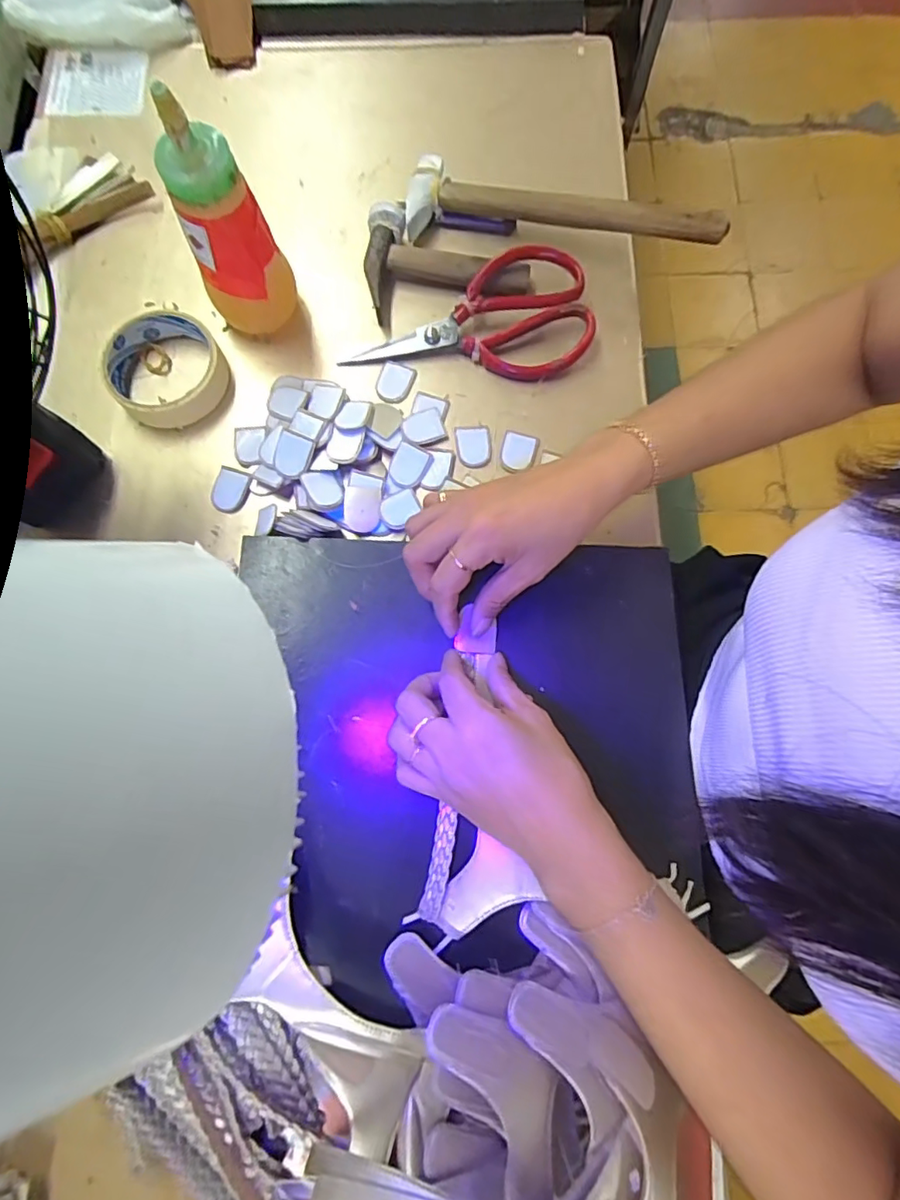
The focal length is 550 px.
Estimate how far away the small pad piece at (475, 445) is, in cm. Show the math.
Edges: (473, 427), (473, 468)
Physical size ≈ 3.2 cm
Size in the image = 468 − 427 = 41 px
Distance from the camera = focal length × physical size / size in the image = 550 × 3.2 / 41 = 42.9 cm
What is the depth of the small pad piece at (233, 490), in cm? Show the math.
Edges: (239, 469), (222, 513)
Physical size ≈ 3.5 cm
Size in the image = √((239 − 222)² + (513 − 469)²) = 47 px
Distance from the camera = focal length × physical size / size in the image = 550 × 3.5 / 47 = 41.0 cm
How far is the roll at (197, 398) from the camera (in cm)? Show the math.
Edges: (102, 372), (231, 372)
Physical size ≈ 9.9 cm
Size in the image = 231 − 102 = 129 px
Distance from the camera = focal length × physical size / size in the image = 550 × 9.9 / 129 = 42.2 cm
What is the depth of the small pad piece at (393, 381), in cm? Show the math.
Edges: (404, 363), (387, 403)
Physical size ≈ 3.4 cm
Size in the image = √((404 − 387)² + (403 − 363)²) = 43 px
Distance from the camera = focal length × physical size / size in the image = 550 × 3.4 / 43 = 43.5 cm
